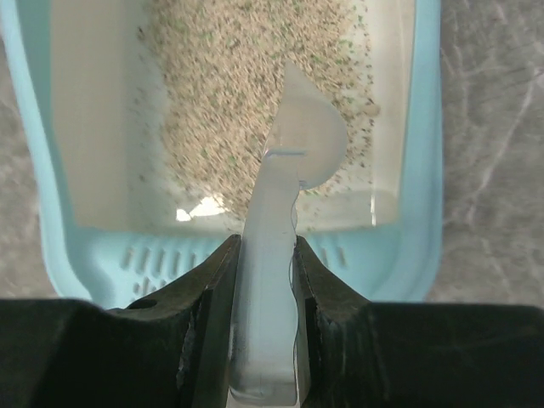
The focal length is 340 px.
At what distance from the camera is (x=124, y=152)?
0.36 meters

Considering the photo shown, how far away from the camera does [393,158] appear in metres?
0.35

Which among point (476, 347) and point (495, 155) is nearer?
point (476, 347)

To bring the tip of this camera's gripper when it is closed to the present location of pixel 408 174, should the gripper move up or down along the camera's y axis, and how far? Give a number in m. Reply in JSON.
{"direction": "up", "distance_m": 0.038}

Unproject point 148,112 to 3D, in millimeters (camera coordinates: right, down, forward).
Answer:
(-143, -98, 366)

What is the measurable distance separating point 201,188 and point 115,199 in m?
0.09

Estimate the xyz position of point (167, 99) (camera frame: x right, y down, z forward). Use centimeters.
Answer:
(-12.1, -11.3, 36.4)

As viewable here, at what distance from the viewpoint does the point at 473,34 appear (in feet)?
1.16

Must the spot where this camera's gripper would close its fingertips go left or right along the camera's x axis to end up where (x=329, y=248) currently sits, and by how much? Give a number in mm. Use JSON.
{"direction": "right", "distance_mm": 45}

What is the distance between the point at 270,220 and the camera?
0.493 feet

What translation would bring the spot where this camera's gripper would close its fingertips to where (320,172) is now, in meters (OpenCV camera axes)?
(0.030, -0.036, 0.044)

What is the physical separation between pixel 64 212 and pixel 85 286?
59mm

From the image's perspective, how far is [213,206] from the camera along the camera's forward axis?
1.189ft

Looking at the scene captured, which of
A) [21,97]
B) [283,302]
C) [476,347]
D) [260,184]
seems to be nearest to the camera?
[476,347]

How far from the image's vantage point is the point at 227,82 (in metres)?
0.35

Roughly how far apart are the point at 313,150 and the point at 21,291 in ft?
1.28

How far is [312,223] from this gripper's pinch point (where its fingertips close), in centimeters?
21.4

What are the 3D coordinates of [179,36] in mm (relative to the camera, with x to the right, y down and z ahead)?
(-107, -180, 360)

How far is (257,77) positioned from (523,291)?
357mm

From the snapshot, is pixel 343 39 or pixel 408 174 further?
pixel 343 39

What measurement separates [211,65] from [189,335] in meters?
0.34

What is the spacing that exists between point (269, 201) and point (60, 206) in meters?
0.19

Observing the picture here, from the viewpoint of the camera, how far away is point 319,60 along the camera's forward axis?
0.35 meters

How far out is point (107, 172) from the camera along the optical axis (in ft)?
1.10

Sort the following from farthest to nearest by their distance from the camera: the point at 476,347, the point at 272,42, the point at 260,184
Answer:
the point at 272,42, the point at 260,184, the point at 476,347

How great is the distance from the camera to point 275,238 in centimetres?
14.5

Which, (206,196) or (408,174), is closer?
(408,174)
